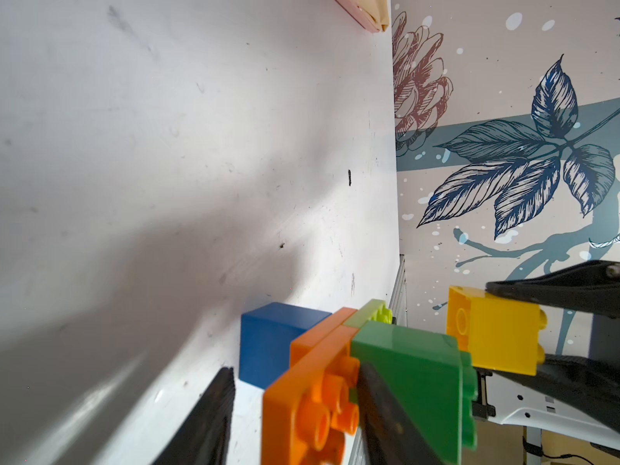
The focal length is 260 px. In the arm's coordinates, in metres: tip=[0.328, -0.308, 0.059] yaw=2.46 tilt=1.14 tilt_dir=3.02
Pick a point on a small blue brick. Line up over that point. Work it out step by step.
Small blue brick: at (272, 325)
Spot straight below the gripper: (293, 375)
Gap right in the picture ~ 0.024 m (measured in the arm's xy plane; from this camera angle, the point appears left of the landing spot)
Gap up in the picture ~ 0.007 m
Picture right, in the arm's axes = (cos(yaw), sin(yaw)) = (cos(2.46), sin(2.46)) = (-0.777, 0.630)
Picture up, in the arm's axes = (-sin(yaw), cos(yaw)) = (-0.630, -0.777)
Move = gap right * picture right + gap up * picture up = 0.024 * (-0.777, 0.630) + 0.007 * (-0.630, -0.777) = (-0.023, 0.010) m
New position = tip + move = (0.328, -0.308) + (-0.023, 0.010) = (0.305, -0.298) m
Distance to move = sqrt((-0.023)**2 + 0.010**2) = 0.025 m
Lined up before the move (within 0.02 m)? 0.025 >= 0.02, so no
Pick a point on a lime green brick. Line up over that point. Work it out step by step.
Lime green brick: at (373, 312)
Spot straight below the gripper: (293, 375)
Gap right in the picture ~ 0.065 m
Gap up in the picture ~ 0.007 m
Picture right, in the arm's axes = (cos(yaw), sin(yaw)) = (cos(2.46), sin(2.46)) = (-0.777, 0.630)
Picture up, in the arm's axes = (-sin(yaw), cos(yaw)) = (-0.630, -0.777)
Move = gap right * picture right + gap up * picture up = 0.065 * (-0.777, 0.630) + 0.007 * (-0.630, -0.777) = (-0.055, 0.036) m
New position = tip + move = (0.328, -0.308) + (-0.055, 0.036) = (0.273, -0.272) m
Distance to move = sqrt((-0.055)**2 + 0.036**2) = 0.066 m
Lined up before the move (within 0.02 m)? 0.066 >= 0.02, so no
